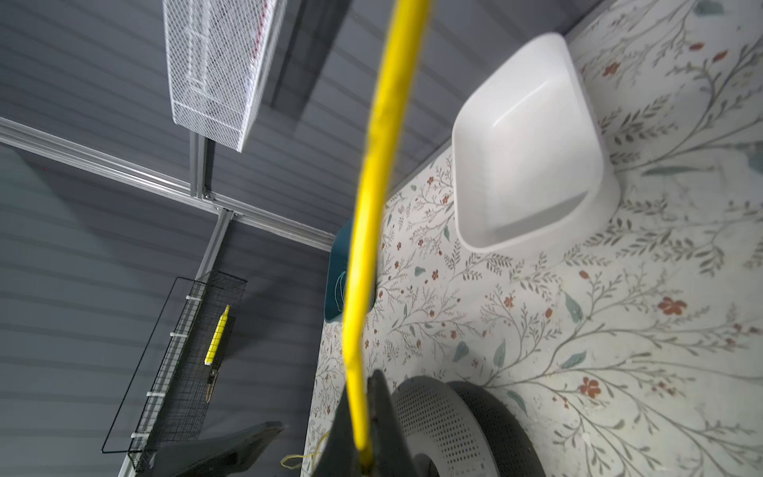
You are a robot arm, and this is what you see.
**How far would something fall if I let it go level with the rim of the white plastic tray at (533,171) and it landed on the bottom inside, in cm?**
6.4

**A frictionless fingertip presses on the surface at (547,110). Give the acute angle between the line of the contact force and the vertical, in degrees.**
3

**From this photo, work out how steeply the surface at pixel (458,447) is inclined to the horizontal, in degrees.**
1

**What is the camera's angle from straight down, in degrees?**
63

